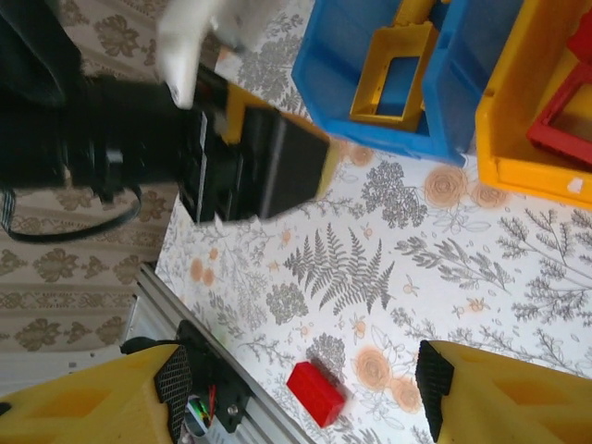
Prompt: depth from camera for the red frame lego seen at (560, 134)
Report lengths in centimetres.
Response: It's 25.1 cm away.

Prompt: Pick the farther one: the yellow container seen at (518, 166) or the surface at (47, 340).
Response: The farther one is the surface at (47, 340).

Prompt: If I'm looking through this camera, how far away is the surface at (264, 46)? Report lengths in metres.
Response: Close to 0.575 m.

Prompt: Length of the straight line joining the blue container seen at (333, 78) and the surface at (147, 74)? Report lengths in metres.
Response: Estimated: 0.452 m.

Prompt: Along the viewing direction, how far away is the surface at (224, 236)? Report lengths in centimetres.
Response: 57.4 cm.

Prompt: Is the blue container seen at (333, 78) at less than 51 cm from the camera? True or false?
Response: true

